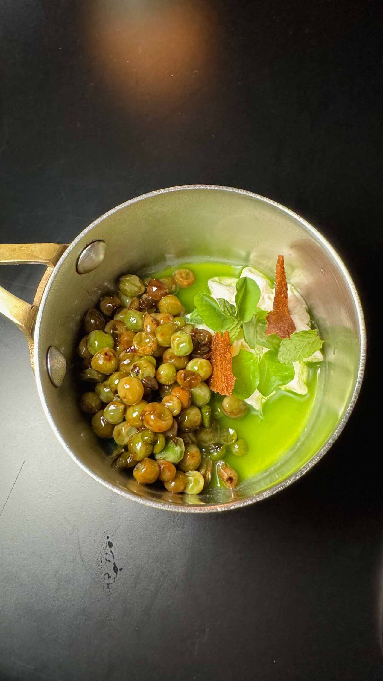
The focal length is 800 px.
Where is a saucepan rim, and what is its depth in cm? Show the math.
Location: (323, 446)
Edges: (144, 503), (280, 203)
Size in pixels = sqrt((280 - 144)^2 + (503 - 203)^2) = 329 px
True size ≈ 11.3 cm
Depth = focal length * true size / size in pixels = 800 * 11.3 / 329 = 27.5 cm
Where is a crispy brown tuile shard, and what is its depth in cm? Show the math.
Location: (280, 306)
Edges: (280, 255), (280, 338)
Size in pixels = 338 - 255 = 83 px
True size ≈ 3.1 cm
Depth = focal length * true size / size in pixels = 800 * 3.1 / 83 = 29.9 cm
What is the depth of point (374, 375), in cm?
33.4
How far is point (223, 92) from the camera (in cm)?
36.6
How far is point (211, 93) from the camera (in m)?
0.365
